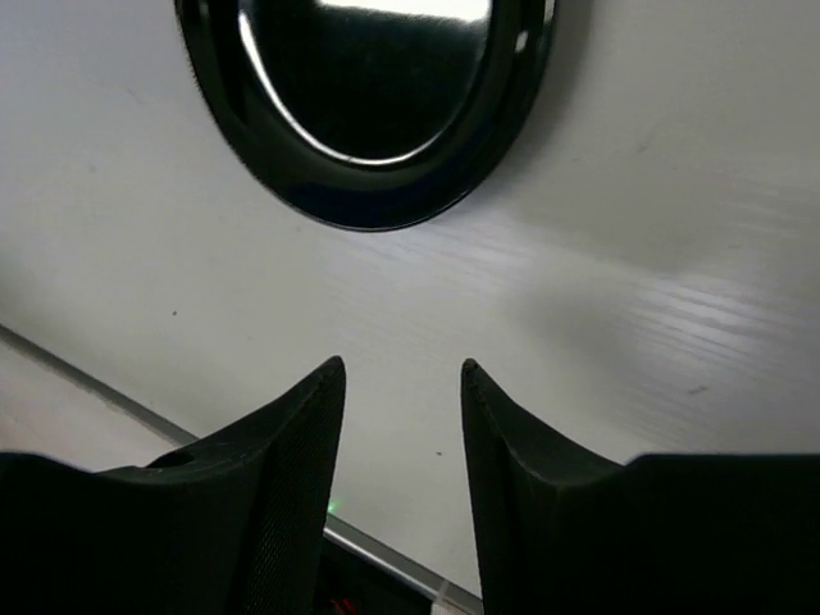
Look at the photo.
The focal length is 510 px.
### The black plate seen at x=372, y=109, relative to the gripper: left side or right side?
left

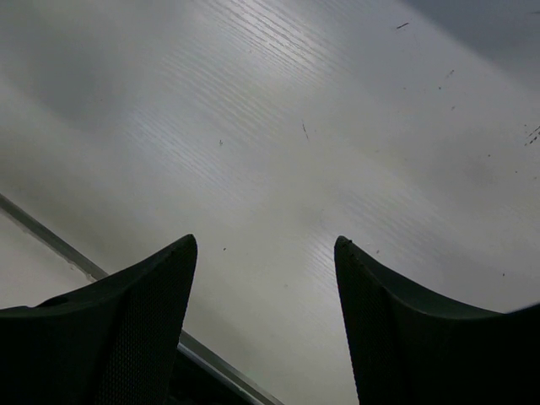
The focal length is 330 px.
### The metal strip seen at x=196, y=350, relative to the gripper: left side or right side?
left

